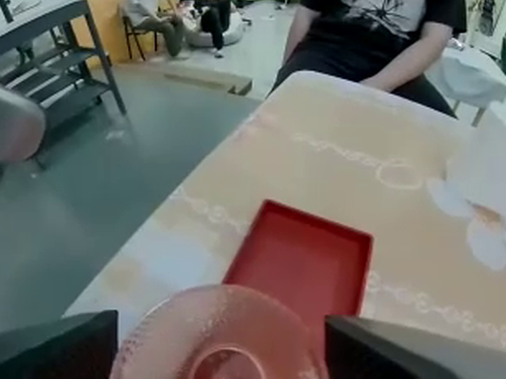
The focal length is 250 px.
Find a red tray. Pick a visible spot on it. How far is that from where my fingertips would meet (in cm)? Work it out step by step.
Where the fingertips would meet: pixel (208, 304), depth ≈ 10.7 cm
Red tray: pixel (318, 244), depth ≈ 20.3 cm
Ahead = object depth − fingertip depth = 20.3 − 10.7 = 9.6 cm
Right of the fingertips ≈ 8.9 cm
Down from the fingertips ≈ -0.4 cm
Total distance = √(ahead² + right² + down²) = √(9.6² + 8.9² + (-0.4)²) = 13.1 cm
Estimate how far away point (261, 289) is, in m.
0.183
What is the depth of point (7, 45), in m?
0.801
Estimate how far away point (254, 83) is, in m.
2.106
